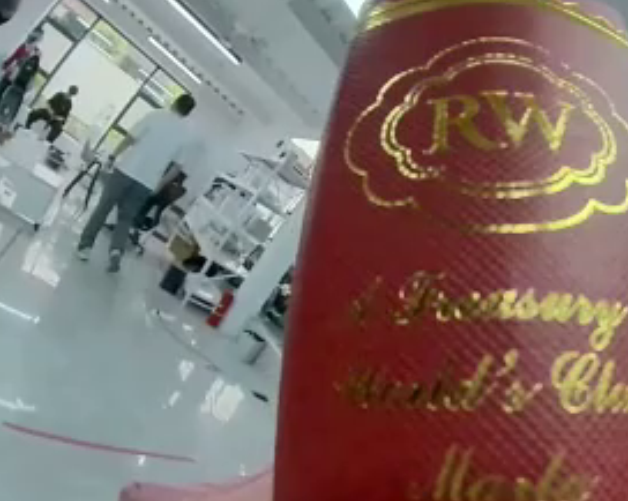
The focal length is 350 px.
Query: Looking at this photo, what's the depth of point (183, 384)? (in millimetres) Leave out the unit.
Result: 2448
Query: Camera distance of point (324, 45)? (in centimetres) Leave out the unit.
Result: 321.3
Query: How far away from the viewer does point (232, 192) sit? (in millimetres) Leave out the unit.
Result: 4582
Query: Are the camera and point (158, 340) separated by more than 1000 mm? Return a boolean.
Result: true
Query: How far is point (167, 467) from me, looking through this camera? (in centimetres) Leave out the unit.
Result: 156.9
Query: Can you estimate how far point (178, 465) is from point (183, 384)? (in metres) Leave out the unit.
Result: 0.856
